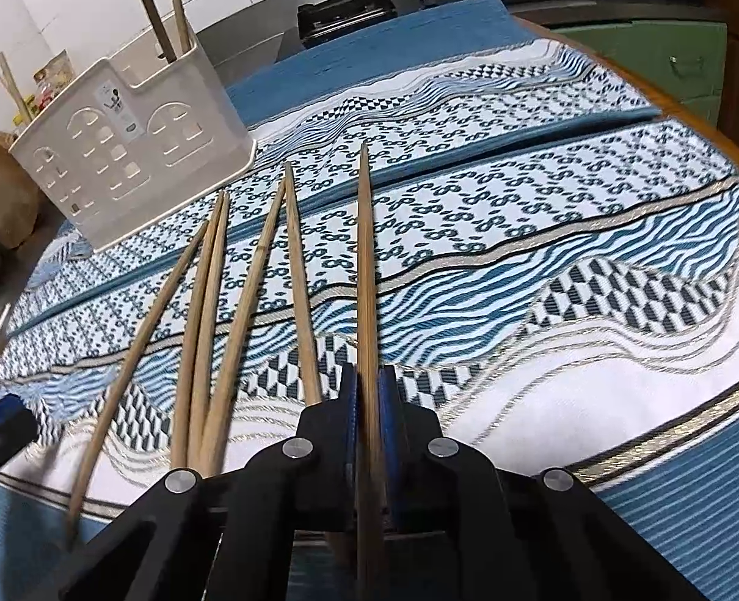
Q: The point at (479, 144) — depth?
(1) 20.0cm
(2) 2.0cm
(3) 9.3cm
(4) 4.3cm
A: (1) 20.0cm
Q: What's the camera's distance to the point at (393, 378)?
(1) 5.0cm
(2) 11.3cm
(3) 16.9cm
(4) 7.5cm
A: (2) 11.3cm
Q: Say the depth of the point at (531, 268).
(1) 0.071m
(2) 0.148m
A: (2) 0.148m
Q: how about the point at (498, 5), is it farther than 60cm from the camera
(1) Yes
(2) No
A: (2) No
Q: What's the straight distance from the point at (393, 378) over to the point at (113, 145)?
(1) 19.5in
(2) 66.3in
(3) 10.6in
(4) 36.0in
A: (3) 10.6in
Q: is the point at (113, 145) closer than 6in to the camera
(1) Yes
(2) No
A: (2) No
